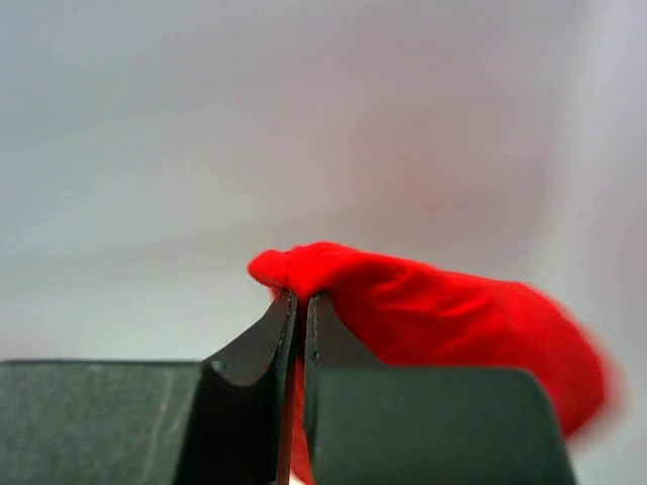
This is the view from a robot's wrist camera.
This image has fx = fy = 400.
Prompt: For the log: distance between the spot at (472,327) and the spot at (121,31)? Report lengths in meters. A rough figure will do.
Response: My estimate is 0.34 meters.

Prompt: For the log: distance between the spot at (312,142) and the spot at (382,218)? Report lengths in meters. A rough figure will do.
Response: My estimate is 0.11 meters.

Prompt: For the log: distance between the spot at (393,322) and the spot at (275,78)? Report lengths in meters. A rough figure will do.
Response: My estimate is 0.26 meters.

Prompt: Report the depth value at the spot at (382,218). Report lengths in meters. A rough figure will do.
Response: Somewhere near 0.42 meters.

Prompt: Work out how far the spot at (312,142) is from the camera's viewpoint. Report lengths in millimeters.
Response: I'd say 365 millimeters.

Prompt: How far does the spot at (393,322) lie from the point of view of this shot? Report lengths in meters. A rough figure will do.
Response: Estimated at 0.14 meters.

